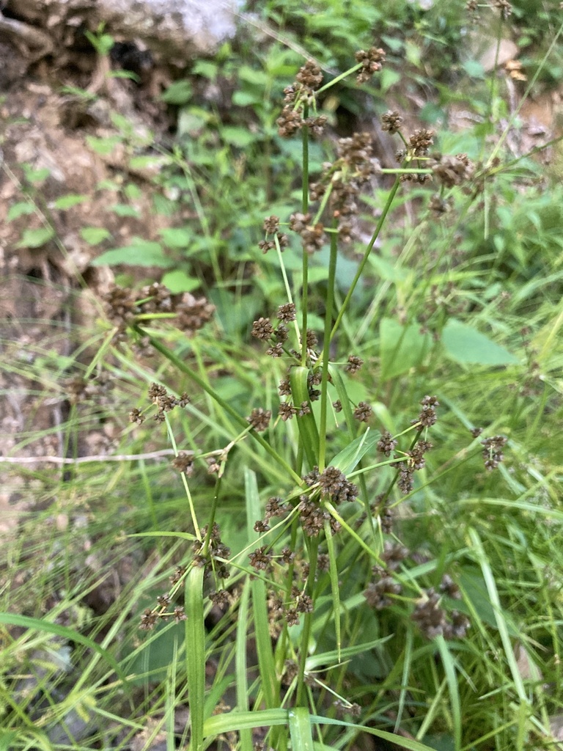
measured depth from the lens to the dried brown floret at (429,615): 151 mm
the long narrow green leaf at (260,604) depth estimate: 160 mm
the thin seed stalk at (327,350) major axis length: 58 mm
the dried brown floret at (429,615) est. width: 10 mm
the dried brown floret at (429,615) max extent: 14 mm
